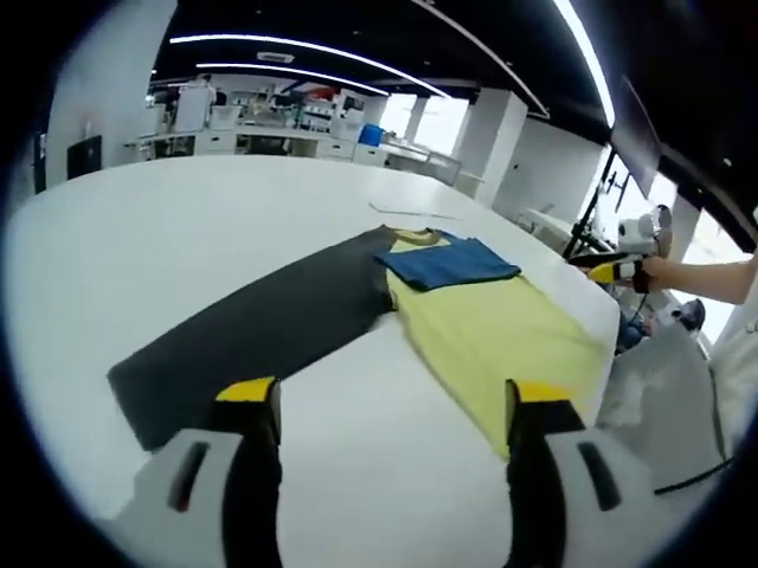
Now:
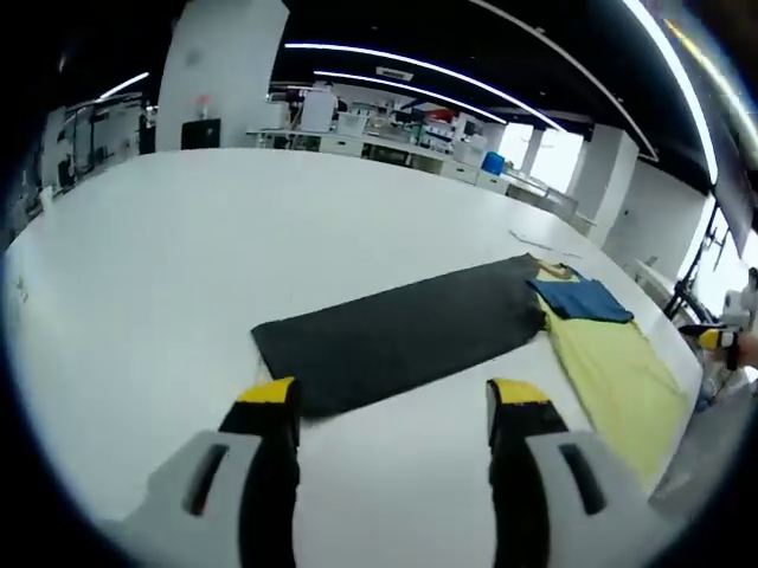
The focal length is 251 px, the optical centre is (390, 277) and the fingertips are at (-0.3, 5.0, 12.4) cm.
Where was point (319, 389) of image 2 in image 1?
[163, 420]
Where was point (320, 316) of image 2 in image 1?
[172, 336]
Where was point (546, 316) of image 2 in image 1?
[392, 295]
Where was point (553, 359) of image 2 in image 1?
[404, 342]
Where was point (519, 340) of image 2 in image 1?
[357, 328]
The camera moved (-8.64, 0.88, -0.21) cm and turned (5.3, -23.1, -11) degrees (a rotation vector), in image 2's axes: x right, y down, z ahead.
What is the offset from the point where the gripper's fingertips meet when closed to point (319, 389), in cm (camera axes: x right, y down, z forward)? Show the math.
Match in image 1: (163, 420)
Lens distortion: too large to triangulate
Depth by eye ~ 15.5 cm
Right of the camera ~ -4.9 cm
Down from the camera ~ 7.7 cm
Offset = (right, down, depth) - fingertips = (-4.9, 7.7, 15.5) - (-0.3, 5.0, 12.4) = (-4.6, 2.7, 3.1) cm
If I closed now, would that point be between the fingertips? no
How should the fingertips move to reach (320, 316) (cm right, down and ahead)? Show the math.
Match in image 1: (172, 336)
Lens distortion: too large to triangulate
Depth by eye ~ 21.2 cm
Right of the camera ~ -6.1 cm
Down from the camera ~ 3.4 cm
Offset = (right, down, depth) - fingertips = (-6.1, 3.4, 21.2) - (-0.3, 5.0, 12.4) = (-5.8, -1.6, 8.8) cm
If I closed now, would that point be between the fingertips? no
